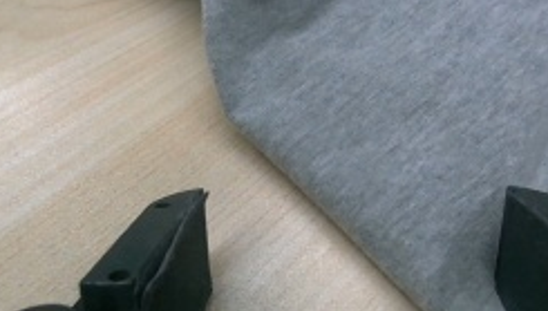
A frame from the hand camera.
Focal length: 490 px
distance from the surface at (247,130) to the surface at (522,294)?
(a) 122 mm (b) 395 mm (c) 68 mm (d) 219 mm
=> (c)
How far back from the lens is the surface at (247,130)?
(a) 64 mm (b) 35 mm (c) 115 mm (d) 20 mm
=> (c)
Is the surface at (200,213) less than 42 mm from the camera?
(a) Yes (b) No
=> (b)
At what distance from the camera does the surface at (522,294) appear?
(a) 80 mm (b) 39 mm
=> (a)
